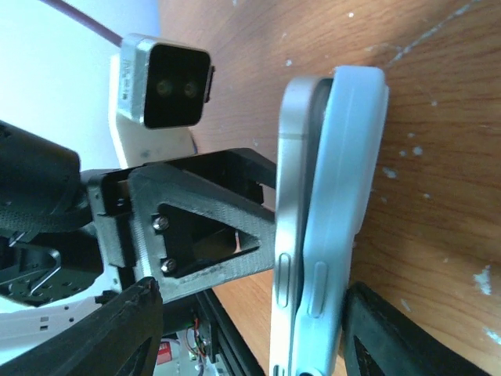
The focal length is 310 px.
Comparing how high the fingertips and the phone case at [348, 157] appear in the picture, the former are lower.
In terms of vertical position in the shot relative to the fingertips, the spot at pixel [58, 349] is further down.
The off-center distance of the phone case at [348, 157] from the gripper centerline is 24 mm to the right.
